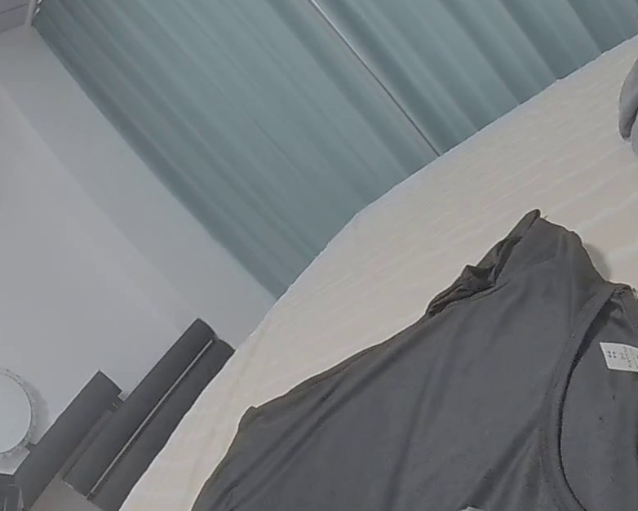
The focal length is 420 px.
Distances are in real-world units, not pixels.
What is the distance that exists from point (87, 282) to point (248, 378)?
1.942 metres

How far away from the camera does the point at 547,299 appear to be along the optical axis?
30.6cm

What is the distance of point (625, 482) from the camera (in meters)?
0.145

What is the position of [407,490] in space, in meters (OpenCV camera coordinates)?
(0.056, 0.165, 0.267)

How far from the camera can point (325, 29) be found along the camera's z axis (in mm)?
1749

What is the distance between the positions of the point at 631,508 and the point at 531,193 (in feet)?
1.544

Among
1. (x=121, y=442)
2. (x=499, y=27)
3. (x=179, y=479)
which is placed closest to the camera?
(x=179, y=479)

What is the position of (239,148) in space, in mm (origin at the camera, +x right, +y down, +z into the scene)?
(-444, -580, 2366)

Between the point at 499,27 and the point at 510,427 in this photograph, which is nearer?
the point at 510,427

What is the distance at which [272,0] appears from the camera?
1786mm

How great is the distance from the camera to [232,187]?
256.3cm

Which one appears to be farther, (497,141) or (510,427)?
(497,141)

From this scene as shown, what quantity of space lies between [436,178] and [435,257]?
0.563 metres

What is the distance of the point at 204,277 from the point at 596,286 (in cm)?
268.8

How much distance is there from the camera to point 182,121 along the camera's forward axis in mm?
2443

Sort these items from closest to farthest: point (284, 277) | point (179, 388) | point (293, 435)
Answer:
point (293, 435)
point (179, 388)
point (284, 277)

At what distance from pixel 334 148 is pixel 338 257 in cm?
98.3

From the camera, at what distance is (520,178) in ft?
2.026

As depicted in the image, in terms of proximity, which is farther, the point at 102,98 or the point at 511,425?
the point at 102,98

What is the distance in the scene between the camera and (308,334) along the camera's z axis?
0.809 meters

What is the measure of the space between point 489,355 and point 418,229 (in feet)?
1.720

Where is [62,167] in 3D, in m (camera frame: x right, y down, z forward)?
(-1.595, -0.546, 2.543)

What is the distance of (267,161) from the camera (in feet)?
7.638
